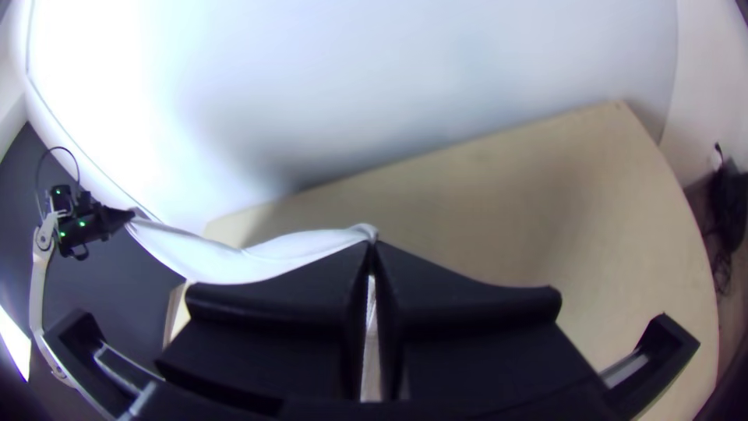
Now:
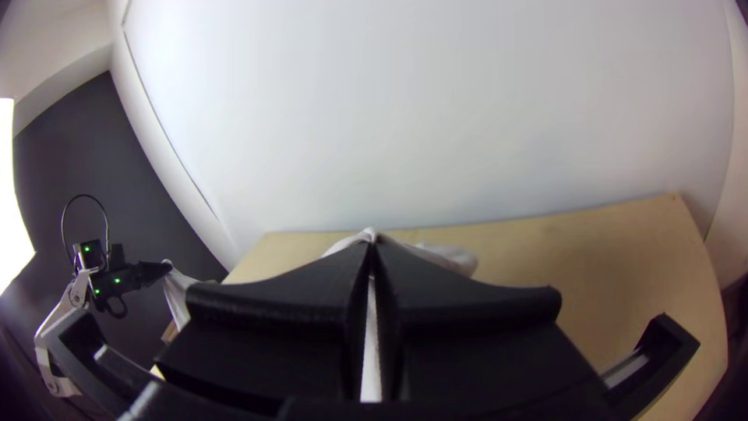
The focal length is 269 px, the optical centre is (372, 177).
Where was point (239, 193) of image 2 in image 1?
[170, 194]
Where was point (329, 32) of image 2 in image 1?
[196, 11]
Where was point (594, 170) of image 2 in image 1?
[517, 87]
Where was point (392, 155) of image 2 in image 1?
[292, 116]
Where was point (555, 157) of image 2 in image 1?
[468, 81]
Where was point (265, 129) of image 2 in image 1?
[168, 126]
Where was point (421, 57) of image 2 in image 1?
[293, 8]
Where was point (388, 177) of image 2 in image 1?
[295, 139]
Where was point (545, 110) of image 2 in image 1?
[446, 33]
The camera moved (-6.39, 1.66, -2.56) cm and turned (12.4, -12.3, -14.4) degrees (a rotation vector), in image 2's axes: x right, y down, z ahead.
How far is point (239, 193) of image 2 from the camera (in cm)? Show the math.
Match in image 1: (170, 194)
Lens distortion: too large to triangulate
Depth ≈ 84.6 cm
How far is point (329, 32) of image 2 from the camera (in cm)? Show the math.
Match in image 1: (196, 11)
Lens distortion: too large to triangulate
Depth ≈ 42.6 cm
